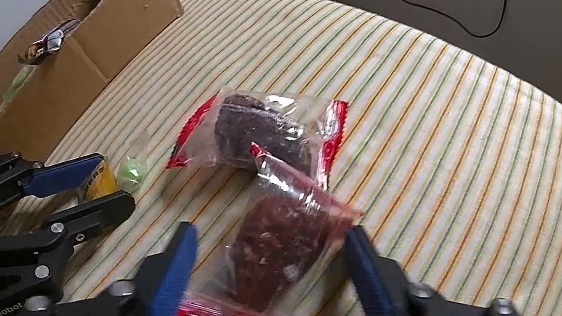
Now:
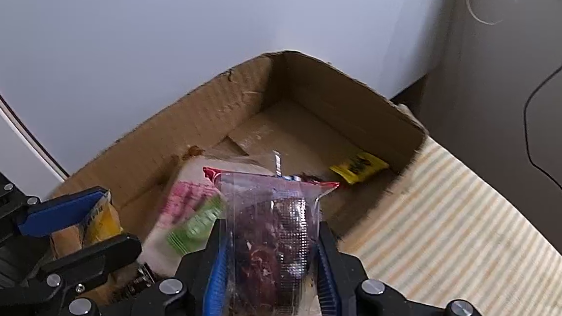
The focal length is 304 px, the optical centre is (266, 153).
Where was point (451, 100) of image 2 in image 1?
out of view
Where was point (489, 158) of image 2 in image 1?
hidden
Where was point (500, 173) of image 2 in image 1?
hidden
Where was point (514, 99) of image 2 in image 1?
out of view
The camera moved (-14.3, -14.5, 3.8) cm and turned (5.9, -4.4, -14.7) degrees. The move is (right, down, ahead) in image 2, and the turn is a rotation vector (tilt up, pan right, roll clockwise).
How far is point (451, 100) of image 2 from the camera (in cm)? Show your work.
Same point in image 1: out of view, so can't triangulate
Depth ~ 52.2 cm
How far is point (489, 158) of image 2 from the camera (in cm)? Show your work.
Same point in image 1: hidden, so can't triangulate
Depth ~ 47.7 cm
